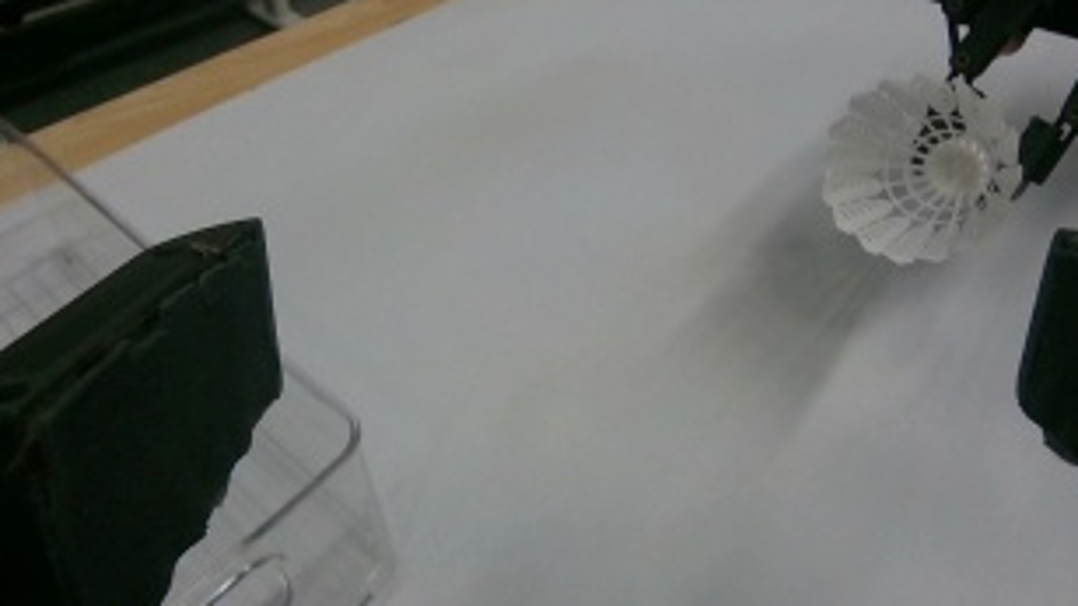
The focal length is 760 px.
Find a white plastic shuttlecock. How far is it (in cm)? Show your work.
Pixel: (925, 145)
Endpoints: (827, 169), (1020, 169)
Size in the image = 1020 - 827 = 193 px
Real size ~ 7.0 cm
Depth = focal length * real size / size in the image = 760 * 7.0 / 193 = 27.6 cm
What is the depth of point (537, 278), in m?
0.354
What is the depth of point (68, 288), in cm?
34.4
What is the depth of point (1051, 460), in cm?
28.3
